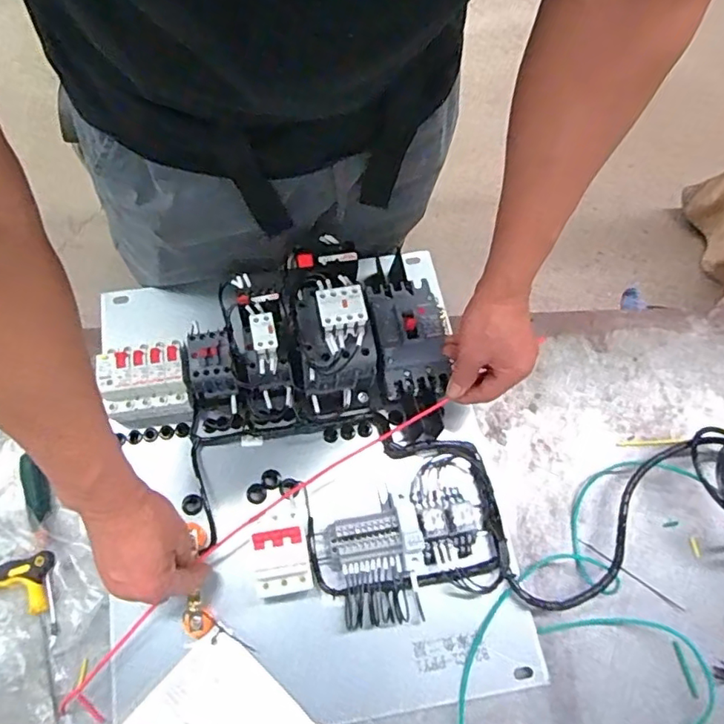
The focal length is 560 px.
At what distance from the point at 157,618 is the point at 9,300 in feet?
1.282

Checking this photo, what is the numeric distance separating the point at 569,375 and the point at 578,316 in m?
0.084

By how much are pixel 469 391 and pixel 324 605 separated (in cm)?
26.7

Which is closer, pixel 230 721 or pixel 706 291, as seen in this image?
pixel 230 721

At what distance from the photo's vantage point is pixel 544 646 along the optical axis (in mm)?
587

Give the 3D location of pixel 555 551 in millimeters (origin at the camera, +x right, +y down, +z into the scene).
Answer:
(207, 205, 624)

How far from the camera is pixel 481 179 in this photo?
58.05 inches

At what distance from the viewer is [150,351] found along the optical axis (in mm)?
582

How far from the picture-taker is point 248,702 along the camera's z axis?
0.538 m

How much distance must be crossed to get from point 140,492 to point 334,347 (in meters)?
0.219

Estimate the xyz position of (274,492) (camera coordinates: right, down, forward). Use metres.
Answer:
(-0.099, 0.144, 0.611)

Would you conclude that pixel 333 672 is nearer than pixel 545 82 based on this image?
No

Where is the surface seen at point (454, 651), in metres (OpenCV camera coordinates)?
(0.091, 0.290, 0.569)

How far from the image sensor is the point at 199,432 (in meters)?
0.620

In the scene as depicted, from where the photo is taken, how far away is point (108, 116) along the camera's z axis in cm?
46.1

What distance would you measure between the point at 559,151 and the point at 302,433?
1.264 feet

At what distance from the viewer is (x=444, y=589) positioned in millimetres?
592

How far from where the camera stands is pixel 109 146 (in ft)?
1.612

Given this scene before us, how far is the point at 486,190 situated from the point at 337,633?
1.214m

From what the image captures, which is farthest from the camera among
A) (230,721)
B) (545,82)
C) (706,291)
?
(706,291)

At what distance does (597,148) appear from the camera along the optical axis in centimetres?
41.7

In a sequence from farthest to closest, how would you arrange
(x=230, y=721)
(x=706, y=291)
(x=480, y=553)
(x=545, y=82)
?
(x=706, y=291) > (x=480, y=553) > (x=230, y=721) > (x=545, y=82)

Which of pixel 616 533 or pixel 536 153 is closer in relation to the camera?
pixel 536 153
